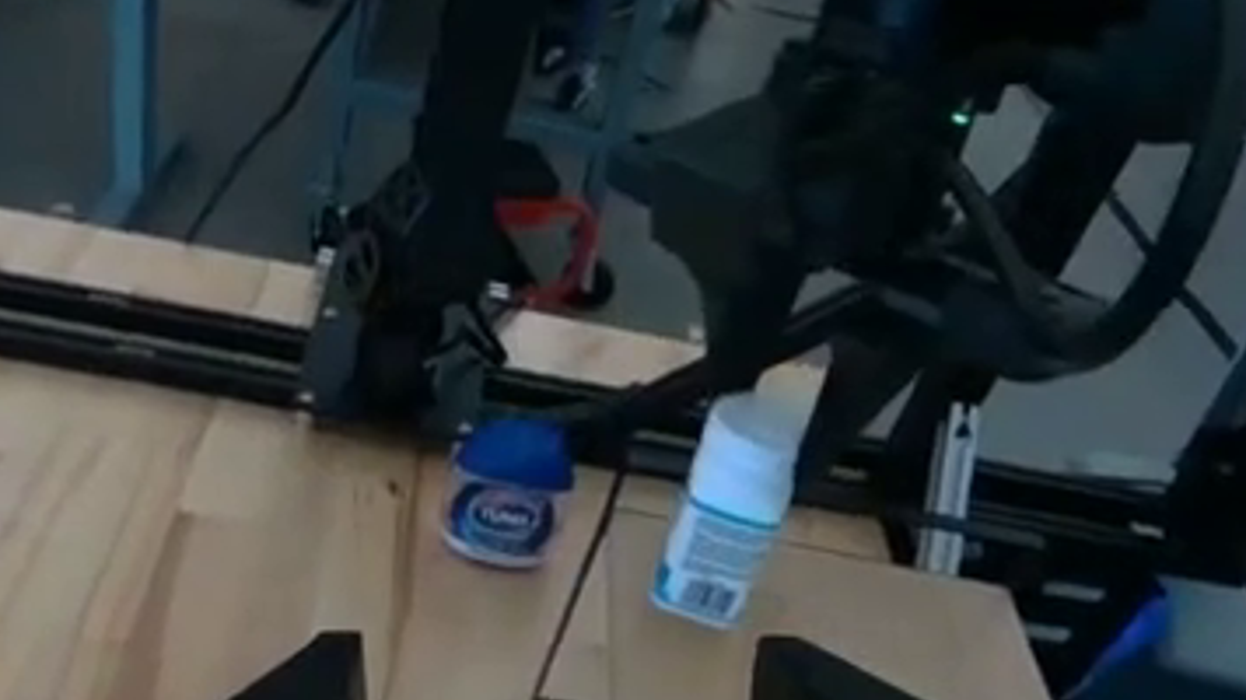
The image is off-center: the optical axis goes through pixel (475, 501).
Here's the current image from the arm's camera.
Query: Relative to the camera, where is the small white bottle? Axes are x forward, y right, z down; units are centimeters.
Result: [42.2, 10.3, -2.1]
